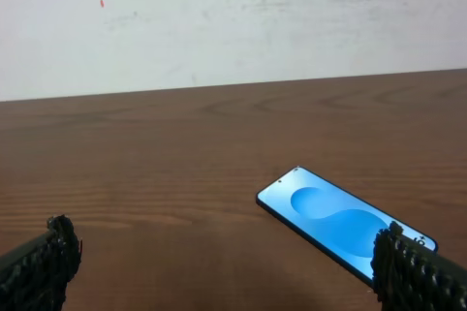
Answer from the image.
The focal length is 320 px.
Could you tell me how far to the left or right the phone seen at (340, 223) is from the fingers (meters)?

right 0.110 m

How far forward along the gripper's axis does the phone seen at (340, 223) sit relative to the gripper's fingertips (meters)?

0.161 m

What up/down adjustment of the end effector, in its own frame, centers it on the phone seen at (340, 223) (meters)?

down 0.132 m

